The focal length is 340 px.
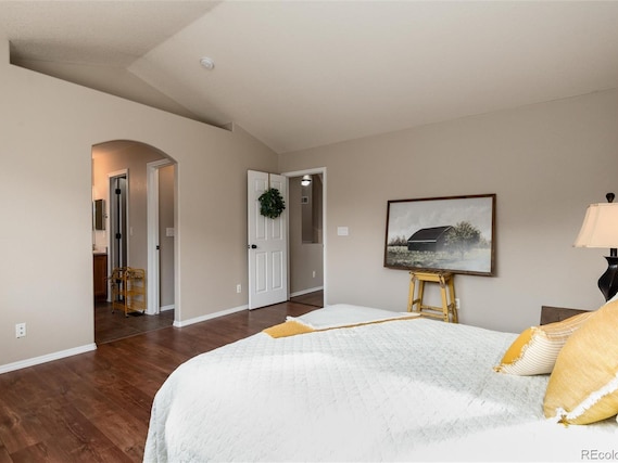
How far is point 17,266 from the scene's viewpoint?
9.36ft

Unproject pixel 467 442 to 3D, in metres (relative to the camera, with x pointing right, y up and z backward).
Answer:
(0.40, -0.53, -0.87)

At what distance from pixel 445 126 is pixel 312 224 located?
3.42 m

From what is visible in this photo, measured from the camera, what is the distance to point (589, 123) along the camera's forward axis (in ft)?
10.2

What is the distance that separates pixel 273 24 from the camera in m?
2.98

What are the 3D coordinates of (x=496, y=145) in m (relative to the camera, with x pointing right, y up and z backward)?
(1.95, 0.89, -3.58)

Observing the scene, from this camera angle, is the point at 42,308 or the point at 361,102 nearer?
the point at 42,308

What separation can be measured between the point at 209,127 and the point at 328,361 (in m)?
3.87

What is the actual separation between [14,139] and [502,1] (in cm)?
395

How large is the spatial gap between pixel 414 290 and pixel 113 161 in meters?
4.91

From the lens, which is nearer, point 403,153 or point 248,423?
point 248,423

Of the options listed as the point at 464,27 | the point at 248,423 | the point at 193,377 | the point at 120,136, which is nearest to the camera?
the point at 248,423

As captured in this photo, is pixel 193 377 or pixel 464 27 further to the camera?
pixel 464 27

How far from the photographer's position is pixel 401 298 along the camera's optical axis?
4197 mm

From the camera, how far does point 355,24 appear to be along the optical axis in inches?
112

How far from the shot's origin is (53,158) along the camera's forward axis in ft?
10.0

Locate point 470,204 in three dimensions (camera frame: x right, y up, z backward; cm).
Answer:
(174, 29, -370)

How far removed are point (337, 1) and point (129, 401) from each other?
3.31m

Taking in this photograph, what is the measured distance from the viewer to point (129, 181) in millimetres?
5057

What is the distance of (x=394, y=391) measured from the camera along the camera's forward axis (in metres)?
1.09

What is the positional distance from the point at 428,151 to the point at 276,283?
9.29 feet

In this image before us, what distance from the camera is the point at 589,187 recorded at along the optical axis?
3.13 metres

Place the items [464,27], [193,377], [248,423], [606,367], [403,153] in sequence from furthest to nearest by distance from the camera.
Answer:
[403,153], [464,27], [193,377], [248,423], [606,367]
